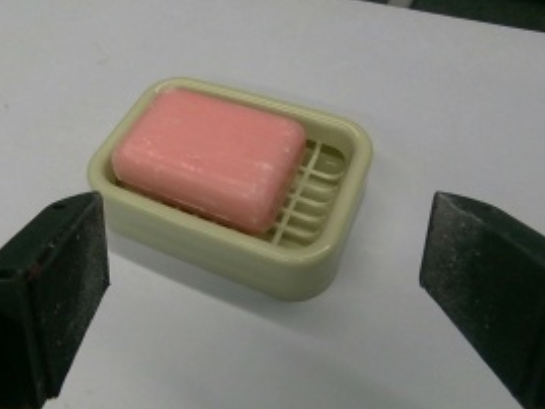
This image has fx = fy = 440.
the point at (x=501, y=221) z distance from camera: 89 millimeters
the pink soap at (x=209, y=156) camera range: 186 millimeters
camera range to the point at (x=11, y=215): 224 millimeters
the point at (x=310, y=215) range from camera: 210 millimeters
